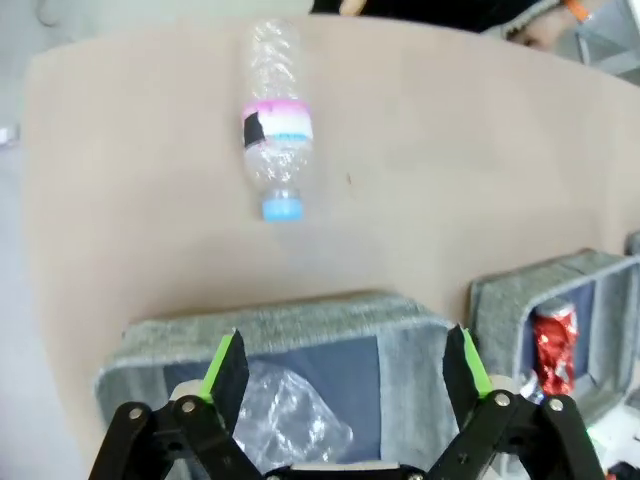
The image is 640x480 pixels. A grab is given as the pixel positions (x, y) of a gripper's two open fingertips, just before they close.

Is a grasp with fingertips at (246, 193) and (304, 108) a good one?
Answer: No

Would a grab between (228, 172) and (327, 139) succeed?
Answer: Yes

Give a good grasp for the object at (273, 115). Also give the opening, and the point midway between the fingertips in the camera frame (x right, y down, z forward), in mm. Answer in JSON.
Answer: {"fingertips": [[230, 121], [317, 116]], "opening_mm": 75, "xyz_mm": [-42, -107, 291]}

